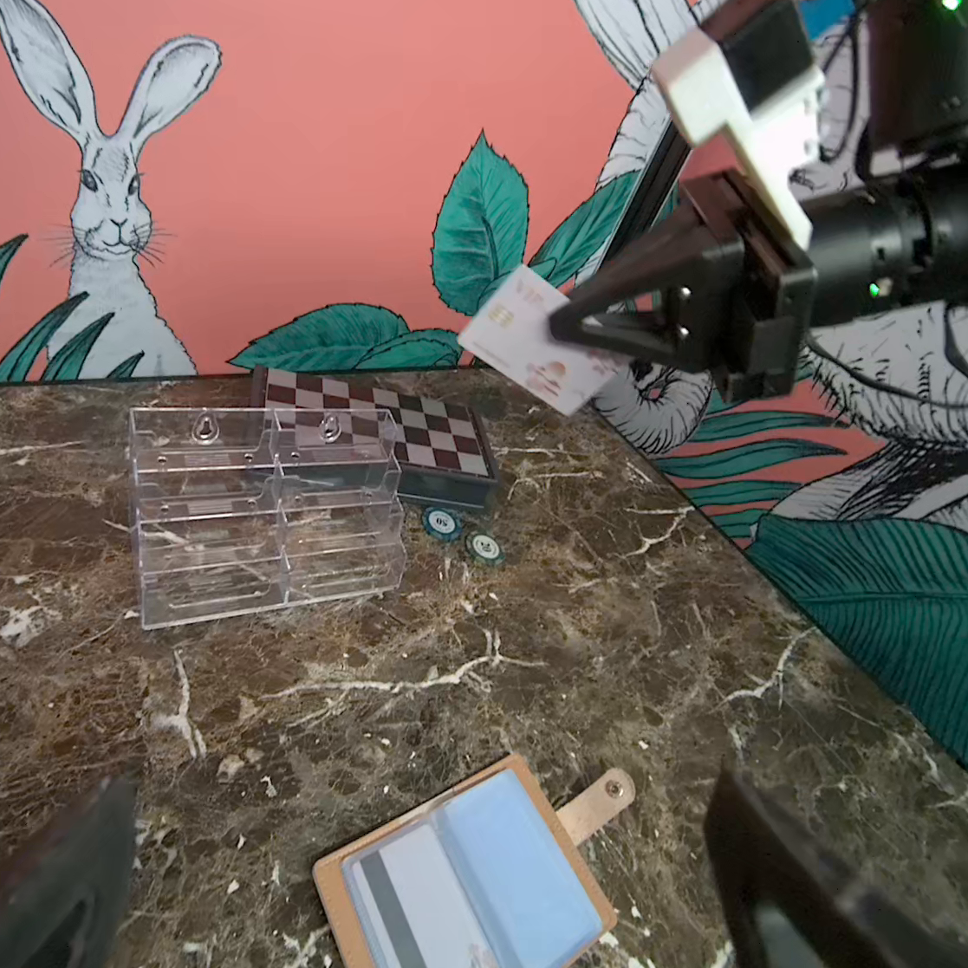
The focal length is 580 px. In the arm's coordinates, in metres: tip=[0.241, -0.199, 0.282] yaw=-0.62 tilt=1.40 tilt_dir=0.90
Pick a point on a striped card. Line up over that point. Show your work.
Striped card: pixel (401, 906)
Where the gripper would land: below the image
Error right in the image ≈ 0.077 m
Error up in the image ≈ 0.077 m
Image right, in the arm's axes = (cos(yaw), sin(yaw)) = (cos(-0.62), sin(-0.62)) = (0.814, -0.581)
Image up, in the arm's axes = (-sin(yaw), cos(yaw)) = (0.581, 0.814)
Move = error right · image right + error up · image up = 0.077 · (0.814, -0.581) + 0.077 · (0.581, 0.814) = (0.107, 0.018) m
Target = tip + move = (0.241, -0.199) + (0.107, 0.018) = (0.348, -0.181) m
Length of the move = √(0.107² + 0.018²) = 0.109 m
Lined up already (within 0.02 m)? 0.109 ≥ 0.02, so no
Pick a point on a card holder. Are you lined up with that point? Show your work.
Card holder: pixel (527, 860)
Where the gripper would land: below the image
Error right in the image ≈ 0.155 m
Error up in the image ≈ 0.106 m
Image right, in the arm's axes = (cos(yaw), sin(yaw)) = (cos(-0.62), sin(-0.62)) = (0.814, -0.581)
Image up, in the arm's axes = (-sin(yaw), cos(yaw)) = (0.581, 0.814)
Move = error right · image right + error up · image up = 0.155 · (0.814, -0.581) + 0.106 · (0.581, 0.814) = (0.188, -0.004) m
Target = tip + move = (0.241, -0.199) + (0.188, -0.004) = (0.429, -0.203) m
Length of the move = √(0.188² + (-0.004)²) = 0.188 m
Lined up (within 0.02 m)? 0.188 ≥ 0.02, so no
